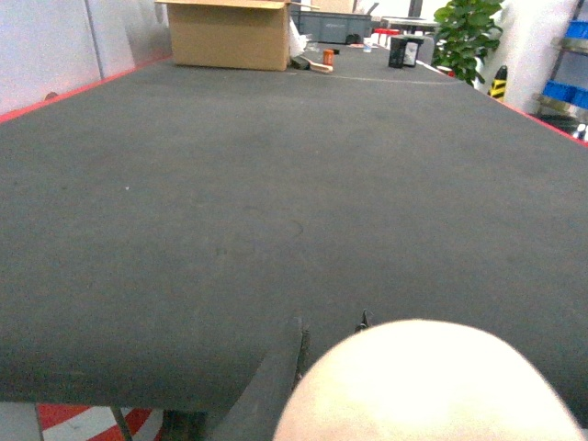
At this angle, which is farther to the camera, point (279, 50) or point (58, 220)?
point (279, 50)

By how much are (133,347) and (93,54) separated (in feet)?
3.929

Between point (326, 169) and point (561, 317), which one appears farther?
point (326, 169)

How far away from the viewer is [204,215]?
0.482 metres

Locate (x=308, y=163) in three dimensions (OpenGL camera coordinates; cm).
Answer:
(1.1, 12.0, -65.3)

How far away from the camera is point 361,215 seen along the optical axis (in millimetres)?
504

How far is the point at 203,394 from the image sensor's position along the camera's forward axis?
0.304 meters

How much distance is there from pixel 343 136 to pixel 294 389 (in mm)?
774

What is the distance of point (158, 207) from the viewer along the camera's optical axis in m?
0.493

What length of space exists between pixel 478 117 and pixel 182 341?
103.3cm

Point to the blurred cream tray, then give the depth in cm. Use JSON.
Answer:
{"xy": [431, 390], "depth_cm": 7.2}

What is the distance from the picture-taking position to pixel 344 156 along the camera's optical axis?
0.698m

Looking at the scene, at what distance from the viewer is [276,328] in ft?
1.077

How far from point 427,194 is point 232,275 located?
34.3 cm

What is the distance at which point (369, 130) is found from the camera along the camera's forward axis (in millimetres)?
858

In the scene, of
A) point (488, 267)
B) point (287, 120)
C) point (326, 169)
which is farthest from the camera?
point (287, 120)

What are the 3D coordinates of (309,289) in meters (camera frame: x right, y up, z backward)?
(0.007, -0.058, -0.371)

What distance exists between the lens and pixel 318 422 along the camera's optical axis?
0.234ft
